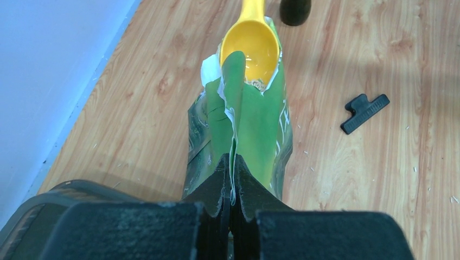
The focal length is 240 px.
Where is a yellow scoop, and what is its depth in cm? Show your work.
Position in the image: (249, 38)
Edge pixels: (230, 27), (279, 51)
Span in pixels = √((279 − 230)² + (51 − 27)²) = 55 px
Physical span ≈ 5.3 cm
Depth = focal length × physical span ÷ span in pixels = 240 × 5.3 ÷ 55 = 23.1 cm
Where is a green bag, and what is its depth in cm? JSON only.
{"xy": [253, 135], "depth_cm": 17.5}
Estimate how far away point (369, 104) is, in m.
0.411
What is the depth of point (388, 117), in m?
0.412
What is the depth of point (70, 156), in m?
0.454
